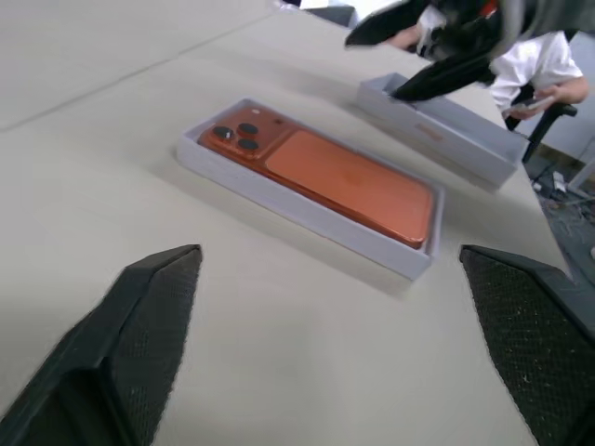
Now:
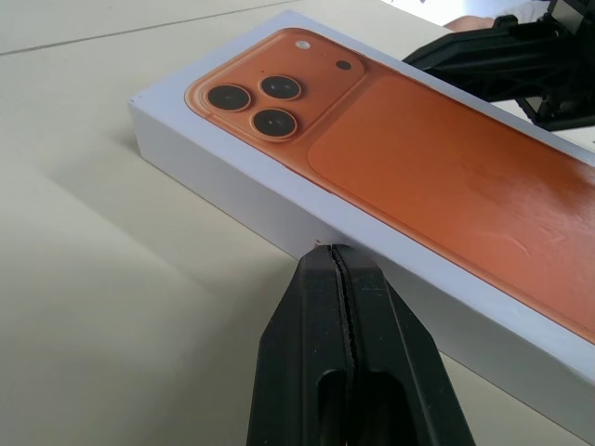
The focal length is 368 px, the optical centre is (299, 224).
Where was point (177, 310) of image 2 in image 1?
[204, 241]
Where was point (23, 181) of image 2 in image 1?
[108, 183]
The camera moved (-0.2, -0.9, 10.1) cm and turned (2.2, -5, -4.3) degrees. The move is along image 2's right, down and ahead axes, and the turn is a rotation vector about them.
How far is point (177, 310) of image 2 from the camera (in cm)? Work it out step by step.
In image 1: (204, 241)
Lens distortion: small
Corrected for the turn = (204, 241) rotated by (-2.2, 5, 4.3) degrees = (236, 249)
Parallax in y = 249 − 310 = -61 px
Pixels from centre = 249 − 224 = 25 px
Depth = (focal length × move down − pixels from centre × move ahead) / parallax = (368 × (-0.9) − 25 × 10.1) / (-61) = (-331.2 − 252.5) / (-61) = -583.7 / (-61) = 9.6 cm
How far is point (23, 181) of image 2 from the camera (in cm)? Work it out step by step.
In image 1: (108, 183)
Lens distortion: too large to triangulate
Estimated depth ≈ 11.0 cm
